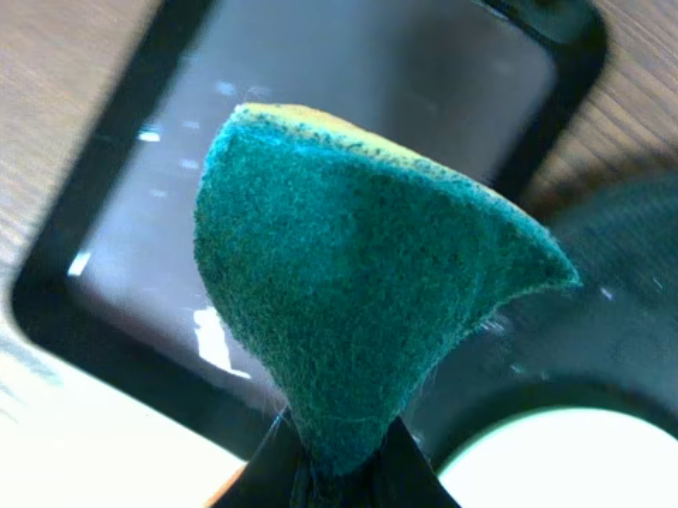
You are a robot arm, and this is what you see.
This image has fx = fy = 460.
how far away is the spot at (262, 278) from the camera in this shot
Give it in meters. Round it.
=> 0.07 m
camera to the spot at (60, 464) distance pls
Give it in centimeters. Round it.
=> 28 cm
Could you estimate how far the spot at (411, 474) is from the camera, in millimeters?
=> 62 mm
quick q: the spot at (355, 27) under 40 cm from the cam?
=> Yep
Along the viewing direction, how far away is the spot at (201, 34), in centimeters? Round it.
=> 24 cm
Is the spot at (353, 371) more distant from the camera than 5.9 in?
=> Nope
